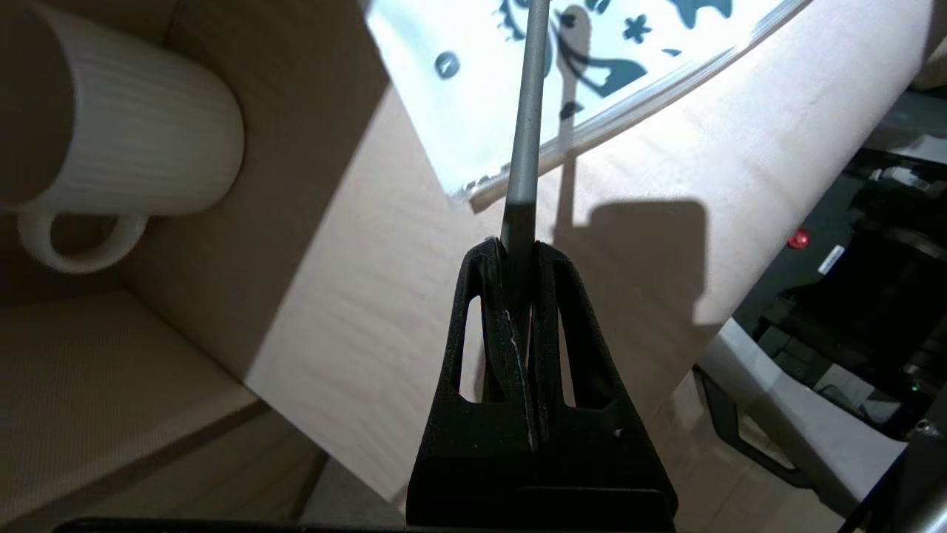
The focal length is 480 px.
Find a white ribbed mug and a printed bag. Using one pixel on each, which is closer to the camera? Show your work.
White ribbed mug: pixel (126, 140), depth: about 20.9 cm
Printed bag: pixel (474, 95), depth: about 23.7 cm
Compare the depths: 20.9 < 23.7
Closer: white ribbed mug
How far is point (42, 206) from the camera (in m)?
0.207
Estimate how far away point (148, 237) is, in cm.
30.5
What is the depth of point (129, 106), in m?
0.207
